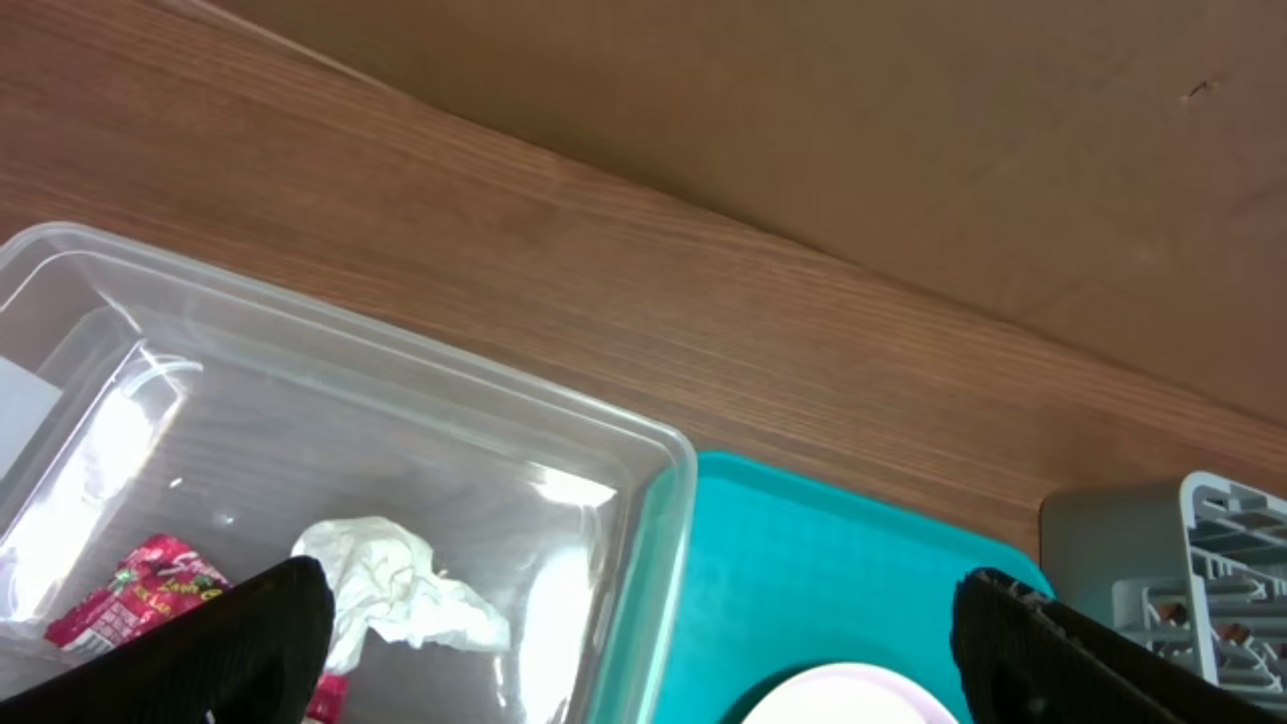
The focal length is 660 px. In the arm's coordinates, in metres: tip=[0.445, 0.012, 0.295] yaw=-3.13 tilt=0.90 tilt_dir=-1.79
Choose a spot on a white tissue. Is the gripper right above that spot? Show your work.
White tissue: pixel (417, 606)
Going straight down, the gripper lands at: (490, 630)
Offset right in the image ~ -0.038 m
Offset up in the image ~ 0.010 m
Image right, in the arm's axes = (cos(yaw), sin(yaw)) = (cos(-3.13), sin(-3.13)) = (-1.000, -0.012)
Image up, in the arm's axes = (-sin(yaw), cos(yaw)) = (0.012, -1.000)
Move = offset right * image right + offset up * image up = -0.038 * (-1.000, -0.012) + 0.010 * (0.012, -1.000) = (0.038, -0.010) m
New position = tip + move = (0.445, 0.012) + (0.038, -0.010) = (0.483, 0.002) m
Distance to move = sqrt(0.038**2 + (-0.010)**2) = 0.039 m
Lined up (within 0.02 m)? 0.039 >= 0.02, so no
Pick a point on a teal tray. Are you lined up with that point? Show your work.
Teal tray: pixel (825, 572)
Going straight down, the gripper lands at: (490, 630)
Offset right in the image ~ 0.212 m
Offset up in the image ~ 0.040 m
Image right, in the arm's axes = (cos(yaw), sin(yaw)) = (cos(-3.13), sin(-3.13)) = (-1.000, -0.012)
Image up, in the arm's axes = (-sin(yaw), cos(yaw)) = (0.012, -1.000)
Move = offset right * image right + offset up * image up = 0.212 * (-1.000, -0.012) + 0.040 * (0.012, -1.000) = (-0.212, -0.043) m
New position = tip + move = (0.445, 0.012) + (-0.212, -0.043) = (0.233, -0.031) m
Distance to move = sqrt((-0.212)**2 + (-0.043)**2) = 0.216 m
Lined up (within 0.02 m)? 0.216 >= 0.02, so no
